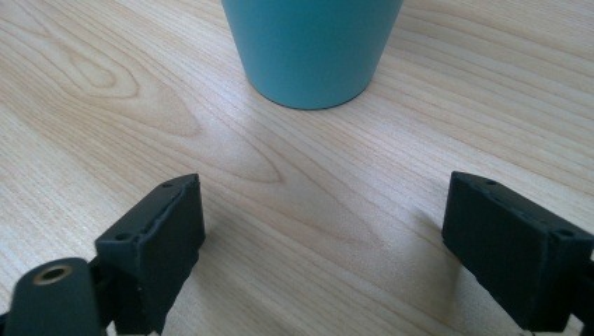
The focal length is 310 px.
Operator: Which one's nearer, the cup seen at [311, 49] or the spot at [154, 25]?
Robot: cup seen at [311, 49]
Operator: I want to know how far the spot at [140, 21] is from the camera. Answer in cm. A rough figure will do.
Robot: 16
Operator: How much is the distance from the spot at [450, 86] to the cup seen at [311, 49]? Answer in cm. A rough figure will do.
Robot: 7
